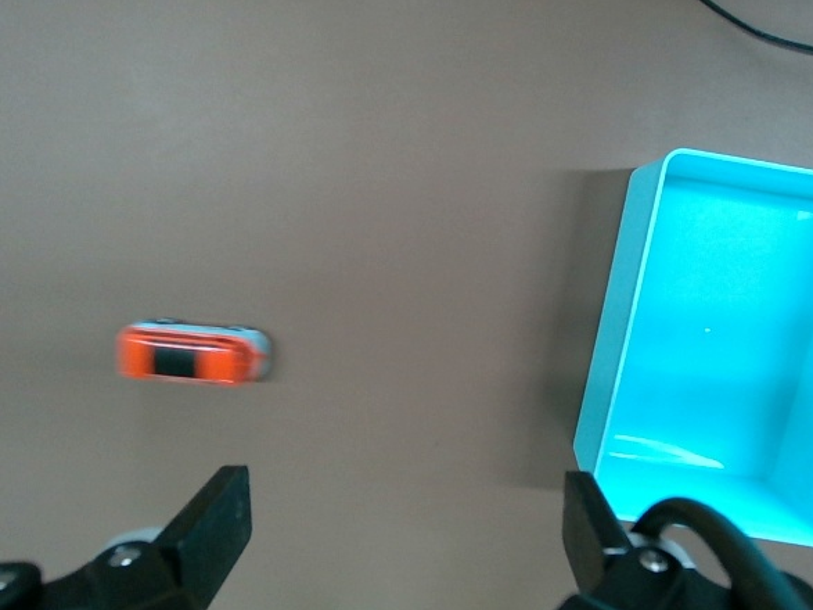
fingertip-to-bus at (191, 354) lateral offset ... left 22.5 centimeters
